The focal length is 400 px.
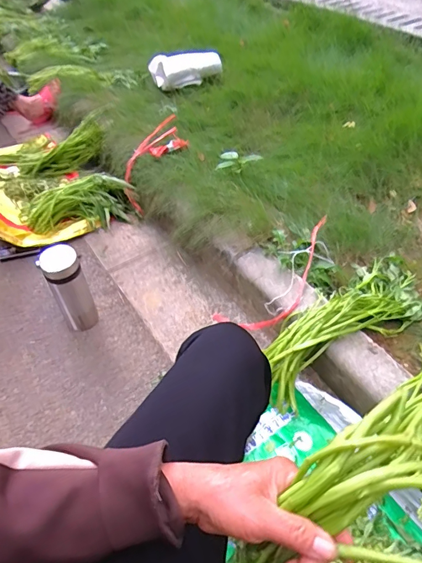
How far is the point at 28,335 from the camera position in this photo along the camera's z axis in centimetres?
106.1

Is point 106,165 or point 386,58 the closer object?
point 106,165

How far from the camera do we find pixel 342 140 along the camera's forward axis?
1423 millimetres

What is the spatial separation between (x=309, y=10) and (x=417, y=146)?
135.0cm

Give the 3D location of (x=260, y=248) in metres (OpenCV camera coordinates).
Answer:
(0.134, -0.088, 1.067)

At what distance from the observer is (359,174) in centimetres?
131.2

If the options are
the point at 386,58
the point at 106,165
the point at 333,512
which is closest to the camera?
the point at 333,512

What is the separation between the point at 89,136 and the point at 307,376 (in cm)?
116.7

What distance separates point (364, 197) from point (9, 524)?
1.26 metres

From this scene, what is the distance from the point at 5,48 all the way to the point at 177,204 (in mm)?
1658

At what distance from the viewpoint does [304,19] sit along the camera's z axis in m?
2.15

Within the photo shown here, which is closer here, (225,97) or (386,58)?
(225,97)

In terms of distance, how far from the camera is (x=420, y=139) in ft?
4.62

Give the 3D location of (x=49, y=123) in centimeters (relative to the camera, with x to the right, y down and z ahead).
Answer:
(-69.9, -68.5, 171.8)

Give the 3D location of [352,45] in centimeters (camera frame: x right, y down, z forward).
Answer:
(70.1, -116.5, 194.3)

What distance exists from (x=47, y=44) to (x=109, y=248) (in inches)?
64.08

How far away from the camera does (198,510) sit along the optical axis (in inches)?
12.79

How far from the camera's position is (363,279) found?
102.5 cm

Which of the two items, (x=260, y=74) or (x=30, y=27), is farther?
(x=30, y=27)

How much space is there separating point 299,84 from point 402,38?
28.37 inches

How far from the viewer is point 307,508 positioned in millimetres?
304

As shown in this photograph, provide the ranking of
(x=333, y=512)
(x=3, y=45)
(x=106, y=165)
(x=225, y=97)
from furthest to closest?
(x=3, y=45) > (x=225, y=97) > (x=106, y=165) > (x=333, y=512)

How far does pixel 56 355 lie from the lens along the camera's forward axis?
101.9 cm
